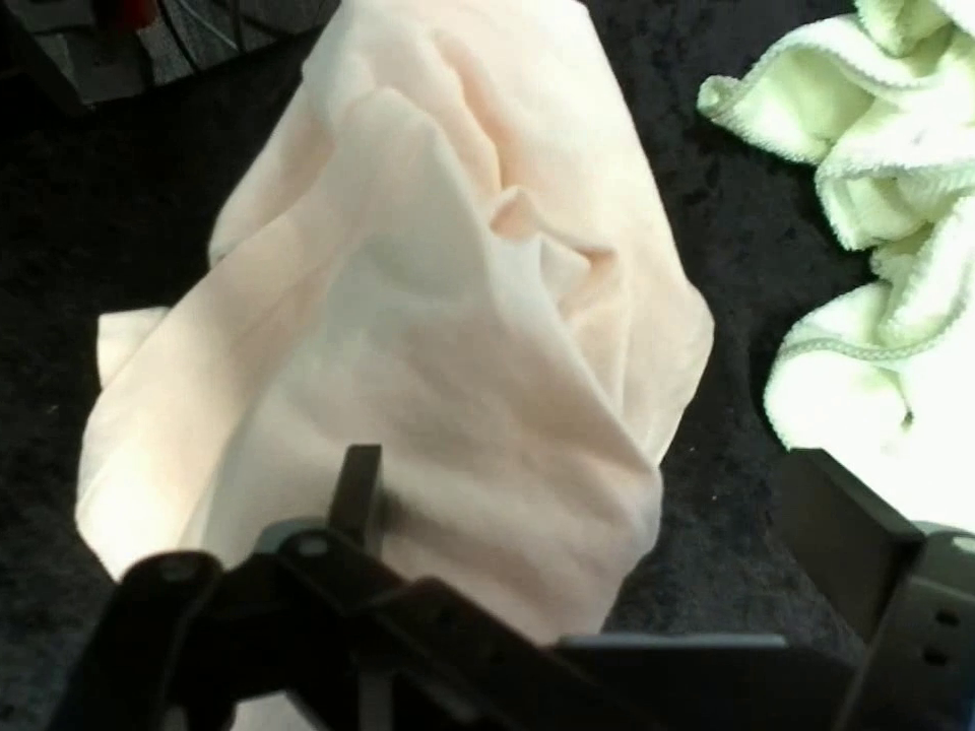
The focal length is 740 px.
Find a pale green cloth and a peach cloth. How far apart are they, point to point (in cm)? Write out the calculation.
Pale green cloth: at (929, 193), depth ≈ 22.6 cm
Peach cloth: at (441, 335), depth ≈ 17.3 cm
Offset in the image plane ≈ 15.4 cm
Depth offset = 22.6 - 17.3 = 5.3 cm
Total distance = √(offset in the image plane² + depth offset²) = √(15.4² + 5.3²) = 16.3 cm
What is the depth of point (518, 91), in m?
0.20
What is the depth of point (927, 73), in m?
0.22
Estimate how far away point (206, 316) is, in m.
0.21
